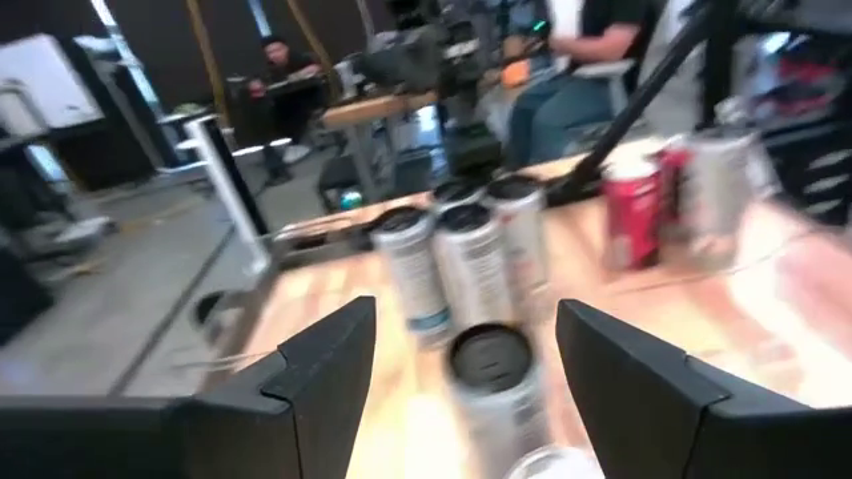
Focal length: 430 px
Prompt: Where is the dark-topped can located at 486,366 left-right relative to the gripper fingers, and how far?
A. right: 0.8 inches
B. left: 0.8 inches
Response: A.

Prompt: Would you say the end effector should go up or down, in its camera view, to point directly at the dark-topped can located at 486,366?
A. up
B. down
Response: B.

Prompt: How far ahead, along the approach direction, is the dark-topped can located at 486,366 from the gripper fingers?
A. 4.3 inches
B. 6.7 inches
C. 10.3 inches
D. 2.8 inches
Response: A.

